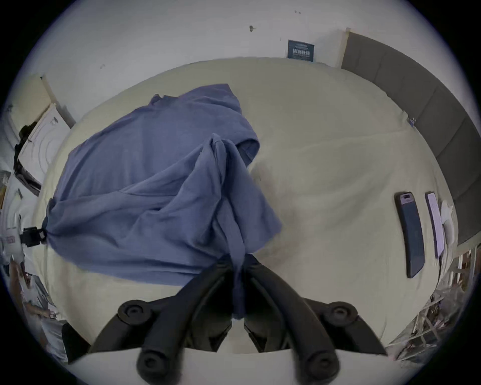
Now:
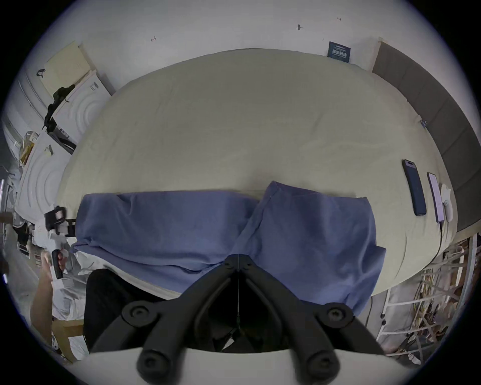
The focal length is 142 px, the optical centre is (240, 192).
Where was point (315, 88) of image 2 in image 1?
[251, 101]
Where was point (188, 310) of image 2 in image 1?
on the gripper
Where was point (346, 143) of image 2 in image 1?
[290, 205]
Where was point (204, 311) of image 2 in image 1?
on the gripper
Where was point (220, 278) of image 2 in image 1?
on the gripper
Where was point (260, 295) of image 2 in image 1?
on the gripper
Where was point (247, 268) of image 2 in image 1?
on the gripper
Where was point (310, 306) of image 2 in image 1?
on the gripper
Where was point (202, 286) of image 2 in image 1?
on the gripper
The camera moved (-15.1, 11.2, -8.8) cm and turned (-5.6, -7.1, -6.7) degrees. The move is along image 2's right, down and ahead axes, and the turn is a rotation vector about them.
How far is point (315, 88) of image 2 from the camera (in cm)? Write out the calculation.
Same point in image 1: (251, 101)
Lens distortion: too large to triangulate
Depth by eye ≈ 31.5 cm
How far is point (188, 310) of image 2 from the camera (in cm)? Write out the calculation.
Same point in image 1: it moves with the camera, so can't triangulate
Depth by eye ≈ 4.2 cm
